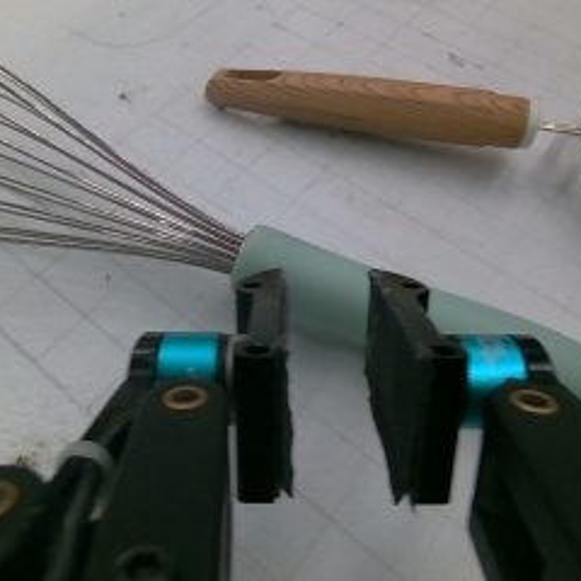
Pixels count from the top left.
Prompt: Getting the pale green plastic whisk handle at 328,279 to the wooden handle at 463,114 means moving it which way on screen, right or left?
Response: right

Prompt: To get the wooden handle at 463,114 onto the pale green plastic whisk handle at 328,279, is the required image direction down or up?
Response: down

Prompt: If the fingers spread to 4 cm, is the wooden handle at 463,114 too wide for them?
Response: No

